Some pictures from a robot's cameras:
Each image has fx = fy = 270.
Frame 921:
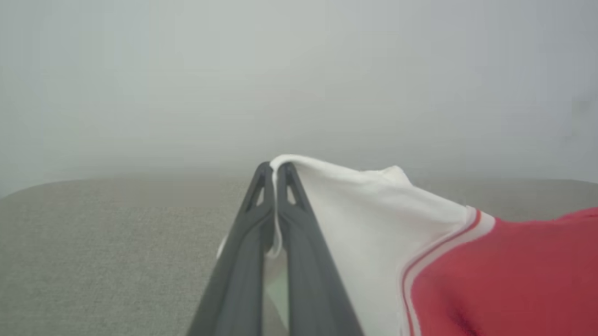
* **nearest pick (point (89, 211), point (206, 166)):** point (89, 211)
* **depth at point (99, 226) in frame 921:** 313 millimeters
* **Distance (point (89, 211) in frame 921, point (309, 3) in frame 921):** 446 millimeters
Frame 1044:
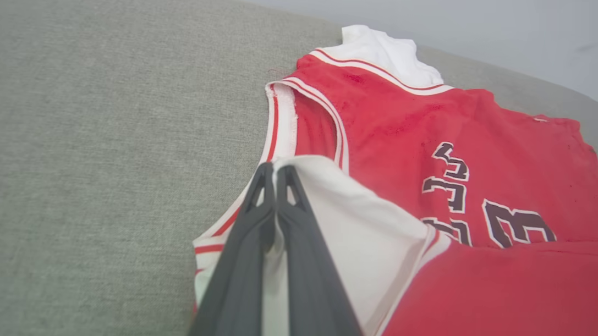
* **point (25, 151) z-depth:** 156 millimeters
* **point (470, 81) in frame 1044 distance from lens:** 344 millimeters
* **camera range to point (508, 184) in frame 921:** 472 millimeters
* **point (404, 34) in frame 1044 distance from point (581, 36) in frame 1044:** 408 millimeters
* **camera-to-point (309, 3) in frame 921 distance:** 428 millimeters
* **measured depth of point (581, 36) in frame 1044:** 562 millimeters
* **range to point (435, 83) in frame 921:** 536 millimeters
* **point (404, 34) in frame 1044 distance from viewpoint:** 541 millimeters
